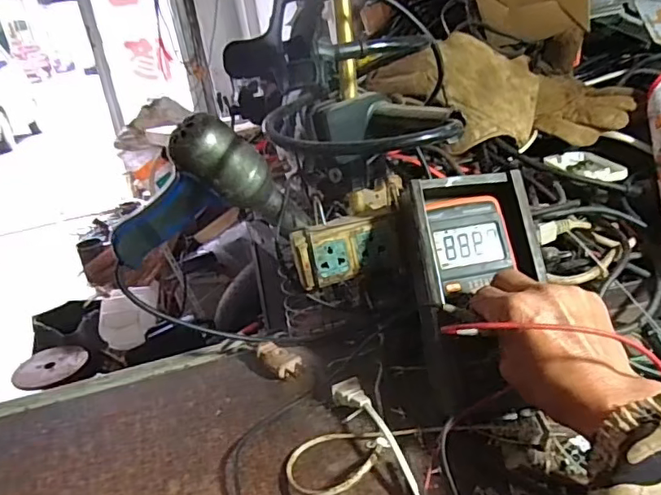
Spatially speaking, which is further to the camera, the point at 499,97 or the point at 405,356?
the point at 499,97

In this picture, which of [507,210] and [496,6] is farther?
[496,6]

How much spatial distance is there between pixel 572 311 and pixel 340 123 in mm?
262

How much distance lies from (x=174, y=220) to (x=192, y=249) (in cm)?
148.3

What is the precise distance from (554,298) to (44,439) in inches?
17.66

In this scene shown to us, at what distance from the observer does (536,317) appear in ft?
1.197

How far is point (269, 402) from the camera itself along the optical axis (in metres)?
0.516

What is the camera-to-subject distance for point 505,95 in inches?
26.41

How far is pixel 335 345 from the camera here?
580 mm

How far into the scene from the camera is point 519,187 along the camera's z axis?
19.19 inches

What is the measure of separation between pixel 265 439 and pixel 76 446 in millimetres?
166

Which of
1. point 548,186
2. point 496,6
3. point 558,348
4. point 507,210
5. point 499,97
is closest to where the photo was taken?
point 558,348

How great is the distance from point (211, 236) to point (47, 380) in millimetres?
684

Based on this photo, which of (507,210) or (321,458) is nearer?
(321,458)

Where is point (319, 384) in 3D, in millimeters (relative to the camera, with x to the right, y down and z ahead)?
(-11, 134, 530)

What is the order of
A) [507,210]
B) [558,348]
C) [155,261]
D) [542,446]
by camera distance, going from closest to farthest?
[558,348], [542,446], [507,210], [155,261]

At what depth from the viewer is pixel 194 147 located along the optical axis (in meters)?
0.476

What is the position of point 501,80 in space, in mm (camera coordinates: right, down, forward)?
(217, -211, 683)

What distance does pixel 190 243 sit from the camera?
77.51 inches

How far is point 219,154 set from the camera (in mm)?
482

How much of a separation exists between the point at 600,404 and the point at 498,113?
1.352 feet

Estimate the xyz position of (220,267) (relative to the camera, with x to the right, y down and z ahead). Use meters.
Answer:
(-0.373, 0.069, 1.863)

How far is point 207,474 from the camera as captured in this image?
1.444 feet
